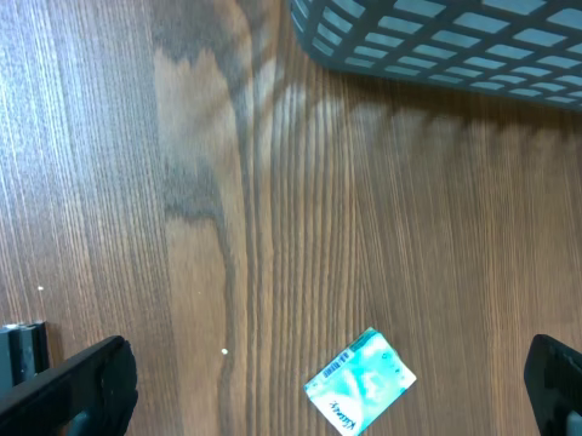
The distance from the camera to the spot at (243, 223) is 31.5 centimeters.
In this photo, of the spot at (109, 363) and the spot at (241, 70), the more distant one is the spot at (241, 70).
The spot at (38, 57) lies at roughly 29.4 centimeters from the camera.
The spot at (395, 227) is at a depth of 33.6 centimeters.
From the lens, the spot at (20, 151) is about 29.2 centimeters away.
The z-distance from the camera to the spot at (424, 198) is 34.1 centimeters.
